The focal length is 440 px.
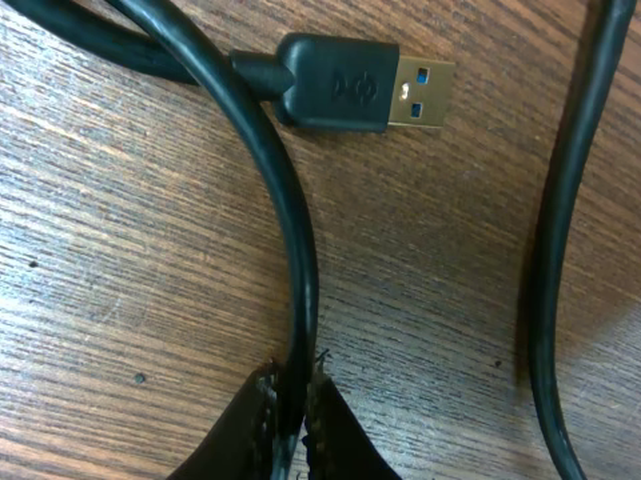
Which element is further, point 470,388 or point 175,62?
point 470,388

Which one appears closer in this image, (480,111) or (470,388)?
(480,111)

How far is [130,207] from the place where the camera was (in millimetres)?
81

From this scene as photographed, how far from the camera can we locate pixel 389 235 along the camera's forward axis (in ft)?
0.307

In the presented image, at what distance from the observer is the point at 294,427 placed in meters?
0.097

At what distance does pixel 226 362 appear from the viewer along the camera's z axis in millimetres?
95

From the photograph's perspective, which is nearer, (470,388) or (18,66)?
(18,66)

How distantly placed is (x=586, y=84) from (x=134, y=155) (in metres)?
0.091

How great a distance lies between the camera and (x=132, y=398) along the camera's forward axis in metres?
0.093

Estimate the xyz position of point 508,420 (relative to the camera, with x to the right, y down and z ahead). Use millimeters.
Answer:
(50, 48, 118)

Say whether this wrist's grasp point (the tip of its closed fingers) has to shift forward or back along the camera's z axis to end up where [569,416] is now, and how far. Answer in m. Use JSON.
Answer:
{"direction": "forward", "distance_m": 0.027}

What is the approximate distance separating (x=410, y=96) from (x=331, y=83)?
0.017 metres

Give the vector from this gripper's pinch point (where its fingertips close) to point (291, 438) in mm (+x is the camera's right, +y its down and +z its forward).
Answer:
(0, 11, 2)

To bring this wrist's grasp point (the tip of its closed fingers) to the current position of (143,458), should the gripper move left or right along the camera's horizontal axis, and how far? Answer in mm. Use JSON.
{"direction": "left", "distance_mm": 35}

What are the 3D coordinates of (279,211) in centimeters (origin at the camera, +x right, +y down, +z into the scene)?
(-0.8, -0.5, 8.2)

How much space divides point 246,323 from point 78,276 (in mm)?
35

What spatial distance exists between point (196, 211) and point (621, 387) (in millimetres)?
122

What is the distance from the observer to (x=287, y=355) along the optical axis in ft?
0.310

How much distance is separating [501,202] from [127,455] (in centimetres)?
10.3

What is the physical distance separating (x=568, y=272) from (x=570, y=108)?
0.038 metres

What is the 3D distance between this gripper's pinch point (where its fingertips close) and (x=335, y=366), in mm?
13

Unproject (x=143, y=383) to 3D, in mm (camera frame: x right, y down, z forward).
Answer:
(-39, 32, 93)

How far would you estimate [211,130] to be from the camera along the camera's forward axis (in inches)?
3.13

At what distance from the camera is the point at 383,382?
10.6 centimetres

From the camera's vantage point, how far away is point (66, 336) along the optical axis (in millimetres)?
86
